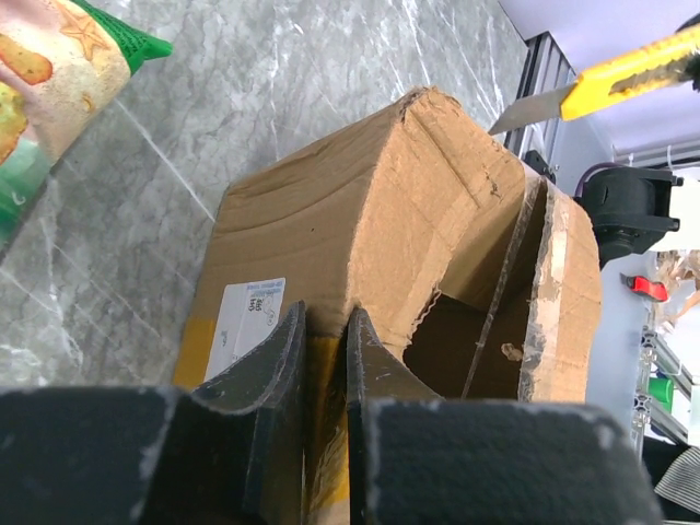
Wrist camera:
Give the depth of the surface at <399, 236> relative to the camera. 14.4 cm
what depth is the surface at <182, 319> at 26.9 cm
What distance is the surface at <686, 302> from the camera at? 90.5 cm
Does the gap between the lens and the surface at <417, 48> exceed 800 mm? No
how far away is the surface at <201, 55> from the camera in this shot 28.3 cm
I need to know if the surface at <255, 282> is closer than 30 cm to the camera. Yes
